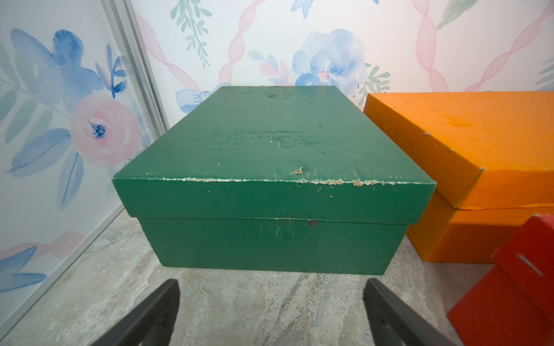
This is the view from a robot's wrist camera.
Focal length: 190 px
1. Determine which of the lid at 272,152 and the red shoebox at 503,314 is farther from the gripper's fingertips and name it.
the red shoebox
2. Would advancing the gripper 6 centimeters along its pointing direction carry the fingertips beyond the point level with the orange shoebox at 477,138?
no
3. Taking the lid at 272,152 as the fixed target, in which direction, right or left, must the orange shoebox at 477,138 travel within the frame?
left
